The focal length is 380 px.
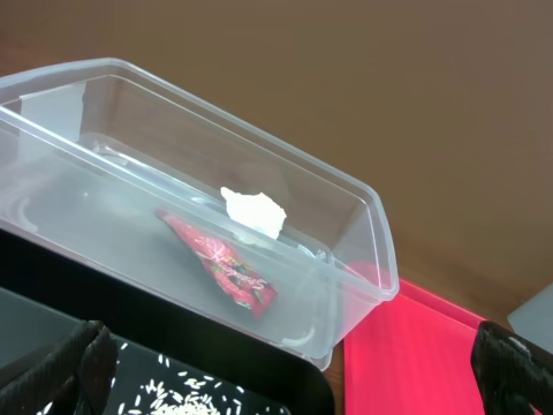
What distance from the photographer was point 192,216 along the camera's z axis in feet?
0.800

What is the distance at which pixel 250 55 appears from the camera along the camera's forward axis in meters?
0.552

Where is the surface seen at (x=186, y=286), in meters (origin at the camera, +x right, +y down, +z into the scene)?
(-0.068, 0.060, 0.285)

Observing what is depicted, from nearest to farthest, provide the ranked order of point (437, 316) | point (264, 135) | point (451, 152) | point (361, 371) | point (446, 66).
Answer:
point (361, 371)
point (264, 135)
point (437, 316)
point (446, 66)
point (451, 152)

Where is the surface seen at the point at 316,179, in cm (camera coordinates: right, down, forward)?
(4.4, -3.1, 41.0)

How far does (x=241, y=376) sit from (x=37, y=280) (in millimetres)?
150

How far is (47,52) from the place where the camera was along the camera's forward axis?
0.575 m

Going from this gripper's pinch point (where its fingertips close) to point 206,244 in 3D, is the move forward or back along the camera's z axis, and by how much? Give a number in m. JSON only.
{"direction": "forward", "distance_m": 0.174}

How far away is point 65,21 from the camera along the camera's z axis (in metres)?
0.560

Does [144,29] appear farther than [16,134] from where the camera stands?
Yes

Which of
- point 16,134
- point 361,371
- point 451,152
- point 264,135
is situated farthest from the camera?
point 451,152

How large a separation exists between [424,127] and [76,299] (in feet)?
1.694

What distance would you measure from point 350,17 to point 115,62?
0.318 metres

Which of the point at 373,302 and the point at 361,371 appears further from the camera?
the point at 361,371

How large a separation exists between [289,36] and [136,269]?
15.81 inches

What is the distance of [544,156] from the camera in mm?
569

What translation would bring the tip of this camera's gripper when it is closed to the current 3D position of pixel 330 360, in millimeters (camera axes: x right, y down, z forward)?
(41, 94, 216)

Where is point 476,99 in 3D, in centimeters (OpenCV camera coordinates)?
(30.0, -16.1, 54.3)

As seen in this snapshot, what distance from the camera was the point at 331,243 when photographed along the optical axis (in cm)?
44.7

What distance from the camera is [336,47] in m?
0.532

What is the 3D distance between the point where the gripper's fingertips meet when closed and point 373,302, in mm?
182

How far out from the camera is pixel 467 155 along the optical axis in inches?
22.90

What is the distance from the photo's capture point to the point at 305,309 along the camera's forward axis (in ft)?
0.925

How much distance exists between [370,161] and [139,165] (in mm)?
357

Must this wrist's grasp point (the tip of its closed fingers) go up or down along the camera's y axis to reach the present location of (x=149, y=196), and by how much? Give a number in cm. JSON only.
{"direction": "up", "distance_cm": 4.1}

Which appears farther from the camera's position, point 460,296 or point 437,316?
point 460,296

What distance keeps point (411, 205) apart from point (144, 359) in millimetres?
509
